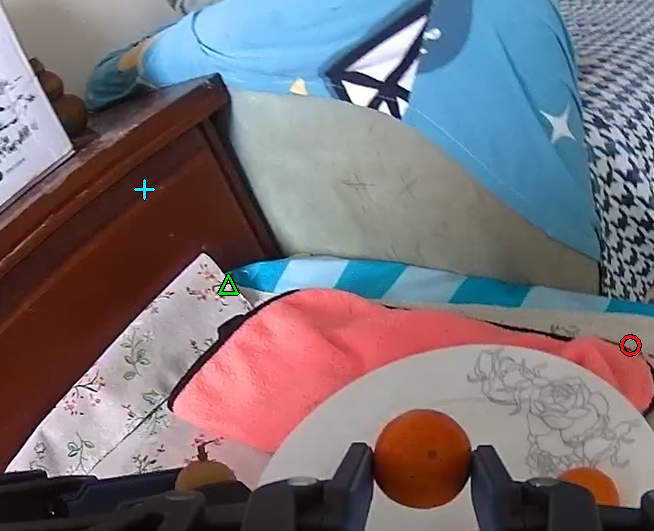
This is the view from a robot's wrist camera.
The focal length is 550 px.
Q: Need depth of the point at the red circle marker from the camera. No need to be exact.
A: 28 centimeters.
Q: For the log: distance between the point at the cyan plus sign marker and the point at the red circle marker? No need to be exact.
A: 39 centimeters.
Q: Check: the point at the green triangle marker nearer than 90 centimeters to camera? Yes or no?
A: Yes.
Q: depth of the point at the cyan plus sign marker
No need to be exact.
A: 46 centimeters.
